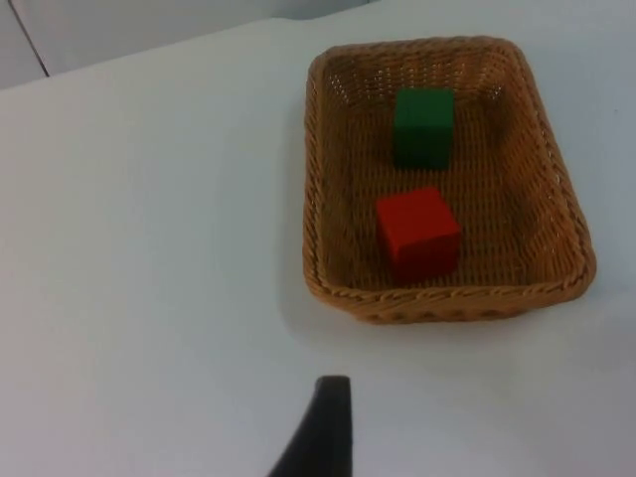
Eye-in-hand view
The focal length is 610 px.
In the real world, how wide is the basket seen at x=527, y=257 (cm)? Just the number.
19.7

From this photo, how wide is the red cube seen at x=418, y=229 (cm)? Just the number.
6.2

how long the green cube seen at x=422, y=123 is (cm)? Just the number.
6.8

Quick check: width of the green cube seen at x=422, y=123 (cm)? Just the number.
4.8

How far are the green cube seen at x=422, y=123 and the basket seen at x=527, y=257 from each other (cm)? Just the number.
13.9

